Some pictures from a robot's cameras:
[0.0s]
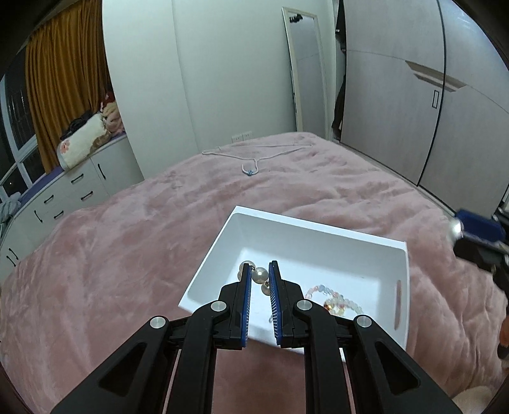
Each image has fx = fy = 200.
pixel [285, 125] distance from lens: 144.9cm
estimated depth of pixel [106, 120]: 93.5cm
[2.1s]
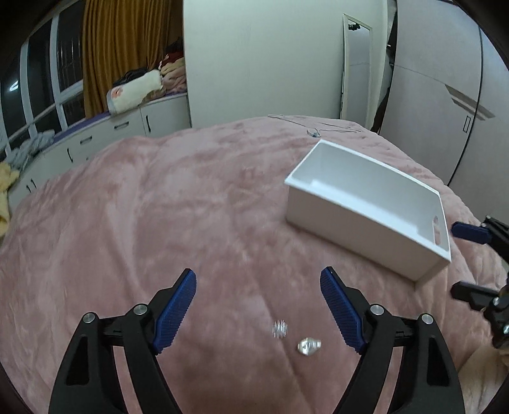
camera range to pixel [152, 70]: 103.6cm
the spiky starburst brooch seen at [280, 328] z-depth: 21.6cm
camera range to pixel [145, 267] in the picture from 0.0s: 35.2cm
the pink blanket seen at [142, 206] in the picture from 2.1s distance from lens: 34.1cm
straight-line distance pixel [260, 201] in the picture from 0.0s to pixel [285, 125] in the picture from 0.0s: 124.3cm
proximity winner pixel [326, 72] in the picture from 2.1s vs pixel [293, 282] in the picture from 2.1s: pixel [293, 282] in the picture from 2.1s
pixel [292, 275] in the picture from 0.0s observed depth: 33.6cm
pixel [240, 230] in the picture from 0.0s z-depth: 34.2cm
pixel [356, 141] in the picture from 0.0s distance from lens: 156.2cm
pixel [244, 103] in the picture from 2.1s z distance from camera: 110.5cm
